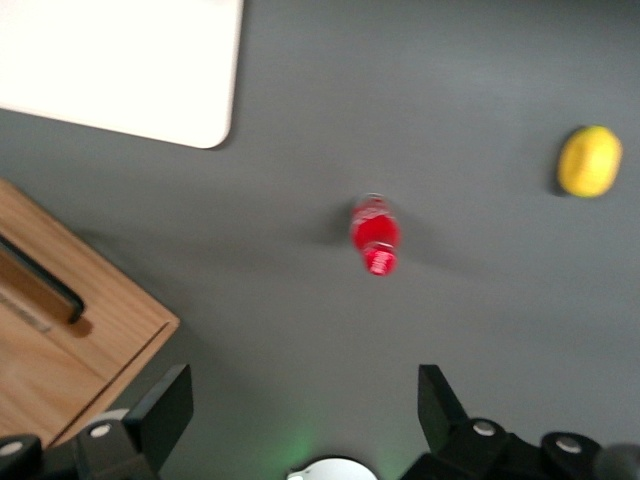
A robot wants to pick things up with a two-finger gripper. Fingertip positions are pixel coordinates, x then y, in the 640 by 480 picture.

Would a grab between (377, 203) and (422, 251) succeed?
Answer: No

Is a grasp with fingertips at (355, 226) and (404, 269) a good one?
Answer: Yes

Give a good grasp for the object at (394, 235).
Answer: [[351, 248], [402, 240]]

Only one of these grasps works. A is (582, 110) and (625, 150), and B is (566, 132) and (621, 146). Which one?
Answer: B

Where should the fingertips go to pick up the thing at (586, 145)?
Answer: [[560, 193], [614, 132]]

